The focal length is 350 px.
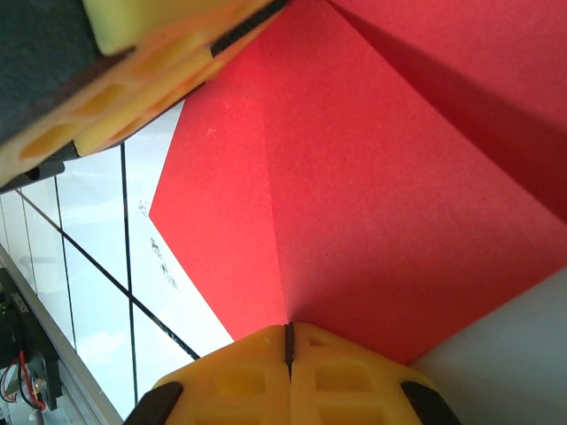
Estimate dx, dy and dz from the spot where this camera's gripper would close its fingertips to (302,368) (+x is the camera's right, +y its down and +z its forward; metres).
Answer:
(0.002, -0.005, -0.025)

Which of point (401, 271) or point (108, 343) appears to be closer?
point (401, 271)

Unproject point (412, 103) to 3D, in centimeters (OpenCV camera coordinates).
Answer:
(2.4, -2.1, 6.4)

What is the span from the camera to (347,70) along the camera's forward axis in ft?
0.233

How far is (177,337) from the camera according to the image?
0.475 feet

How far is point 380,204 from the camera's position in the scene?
72mm

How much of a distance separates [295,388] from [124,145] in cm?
12.4

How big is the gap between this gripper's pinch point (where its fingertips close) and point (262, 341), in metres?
0.016

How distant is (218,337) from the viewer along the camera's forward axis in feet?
0.405

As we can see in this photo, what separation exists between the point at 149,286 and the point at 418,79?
5.36 inches

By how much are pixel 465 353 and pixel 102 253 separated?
17.9cm

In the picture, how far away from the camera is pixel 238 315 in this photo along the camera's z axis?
11.2cm

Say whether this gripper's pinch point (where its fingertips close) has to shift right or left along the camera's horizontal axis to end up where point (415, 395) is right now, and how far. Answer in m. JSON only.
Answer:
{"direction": "right", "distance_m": 0.020}

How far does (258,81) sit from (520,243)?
67 mm

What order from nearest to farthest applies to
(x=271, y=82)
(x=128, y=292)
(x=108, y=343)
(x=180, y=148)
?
(x=271, y=82) < (x=180, y=148) < (x=128, y=292) < (x=108, y=343)

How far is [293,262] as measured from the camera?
0.092m

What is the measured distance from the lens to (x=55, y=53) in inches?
1.45

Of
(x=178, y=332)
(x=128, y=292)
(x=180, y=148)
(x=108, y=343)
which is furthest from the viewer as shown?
(x=108, y=343)

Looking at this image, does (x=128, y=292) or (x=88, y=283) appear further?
(x=88, y=283)

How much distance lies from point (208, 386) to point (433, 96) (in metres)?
0.066

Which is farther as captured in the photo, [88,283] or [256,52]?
[88,283]

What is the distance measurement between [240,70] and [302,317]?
67 mm

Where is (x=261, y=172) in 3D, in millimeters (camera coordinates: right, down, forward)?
(-6, -12, 93)

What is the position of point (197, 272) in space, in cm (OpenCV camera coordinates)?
(-3.1, 2.0, 12.5)

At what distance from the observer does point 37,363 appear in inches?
13.08

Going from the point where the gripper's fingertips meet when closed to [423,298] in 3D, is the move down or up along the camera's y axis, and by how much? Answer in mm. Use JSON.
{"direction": "up", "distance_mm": 18}

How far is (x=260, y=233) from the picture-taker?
9.8cm
